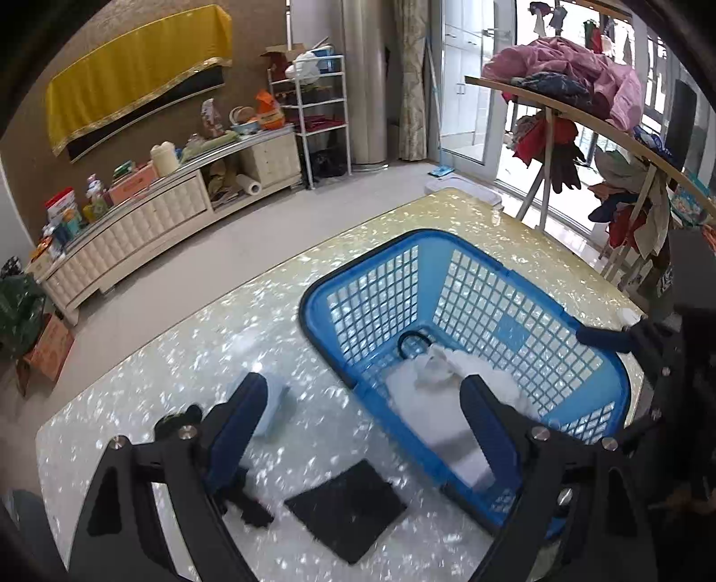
<question>Let me know whether the blue lattice basket near <501, 273> is farther from the camera than 300 mm.</question>
<answer>No</answer>
<question>Determine the distance from the point at <304, 456> to the crumpled black cloth near <253, 506>.</question>
<answer>77 mm</answer>
<question>camera to the crumpled black cloth near <253, 506> distance pls</question>
<answer>190 mm</answer>
<question>What's the depth to the point at <466, 172>?</question>
<answer>1702 mm</answer>
<question>Tell me: the flat black cloth near <347, 508> or the point at <342, 216>, which is nearer the camera?</question>
<answer>The flat black cloth near <347, 508></answer>
<question>Along the viewing direction, how far away is the point at <371, 136>?</question>
<answer>1565 mm</answer>
